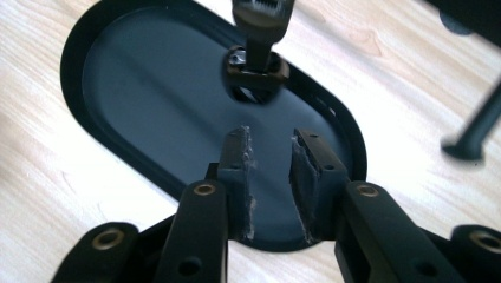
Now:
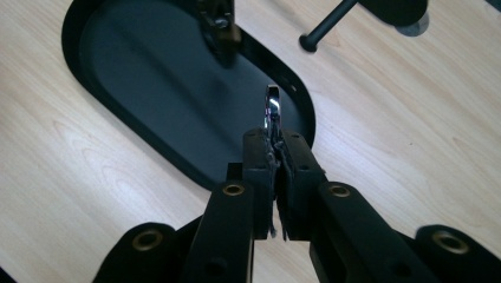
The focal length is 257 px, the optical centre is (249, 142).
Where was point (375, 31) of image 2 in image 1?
[422, 33]
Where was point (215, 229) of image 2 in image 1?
on the gripper
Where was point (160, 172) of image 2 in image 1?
hidden
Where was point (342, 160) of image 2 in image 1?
[394, 192]
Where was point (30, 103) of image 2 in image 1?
[33, 153]
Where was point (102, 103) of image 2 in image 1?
[113, 147]
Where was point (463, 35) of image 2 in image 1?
out of view
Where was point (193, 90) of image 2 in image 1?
[215, 123]
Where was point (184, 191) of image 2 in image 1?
hidden
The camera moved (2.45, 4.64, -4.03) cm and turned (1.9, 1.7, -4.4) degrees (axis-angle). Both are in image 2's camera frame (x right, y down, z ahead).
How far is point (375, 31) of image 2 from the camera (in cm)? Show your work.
Match in image 1: (422, 33)
Lens distortion: small
With the camera's turn undone = (422, 33) rotated by (-1.9, -1.7, 4.4) degrees = (416, 58)
Disparity in x = 416 - 375 = 41 px
Pixels from centre = 416 - 249 = 167 px
Depth = (focal length * move right - pixels from centre * move ahead) / disparity = (257 * 2.45 - 167 * (-4.03)) / 41 = (629.65 - (-673.01)) / 41 = 1302.66 / 41 = 31.8 cm
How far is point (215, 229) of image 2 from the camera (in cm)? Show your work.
Match in image 1: it moves with the camera, so can't triangulate
Estimated depth ~ 5.9 cm
